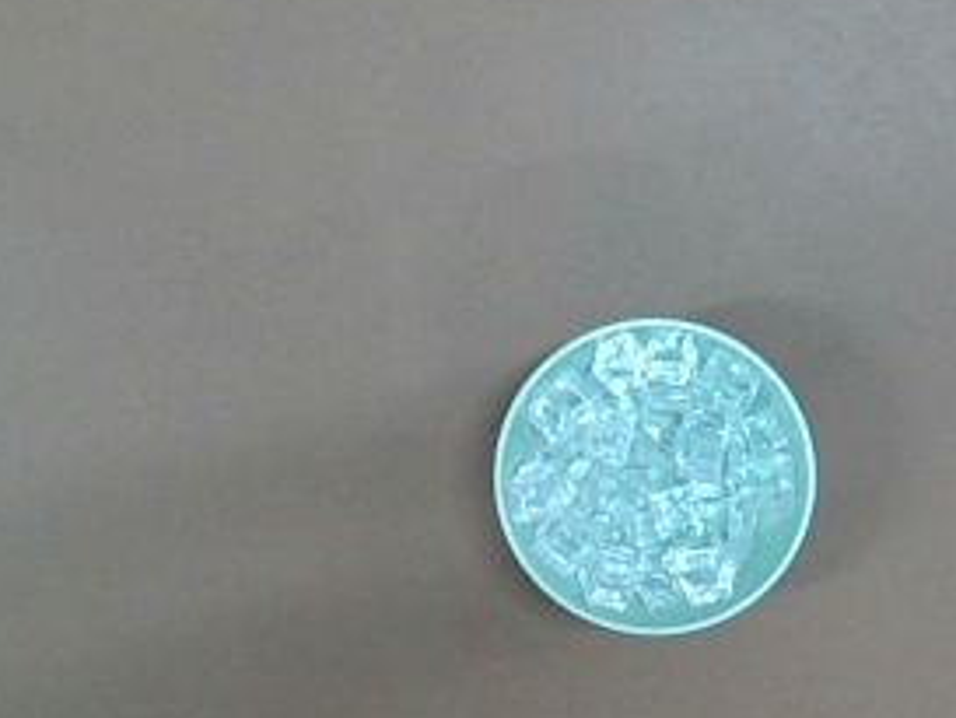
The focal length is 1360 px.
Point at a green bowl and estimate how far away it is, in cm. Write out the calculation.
Pixel: (765, 429)
Edges: (495, 478), (814, 478)
Apparent span = 814 - 495 = 319 px
True span ≈ 13.4 cm
Distance = focal length × true span / apparent span = 1360 × 13.4 / 319 = 57.1 cm
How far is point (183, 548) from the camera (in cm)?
62.5
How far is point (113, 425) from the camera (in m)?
0.620
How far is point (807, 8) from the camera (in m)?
0.597
